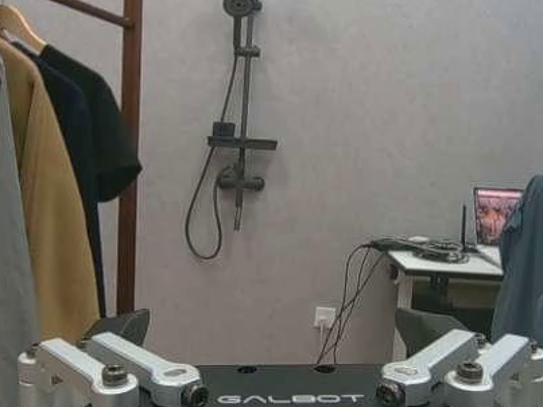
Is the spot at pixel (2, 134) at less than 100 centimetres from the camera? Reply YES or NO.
YES
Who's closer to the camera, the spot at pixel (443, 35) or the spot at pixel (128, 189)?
the spot at pixel (128, 189)
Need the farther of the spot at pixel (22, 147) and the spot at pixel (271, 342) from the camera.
the spot at pixel (271, 342)
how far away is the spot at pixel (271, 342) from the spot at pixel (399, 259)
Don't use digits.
seventy-four centimetres
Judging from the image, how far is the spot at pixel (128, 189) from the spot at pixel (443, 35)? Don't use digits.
one hundred forty-eight centimetres
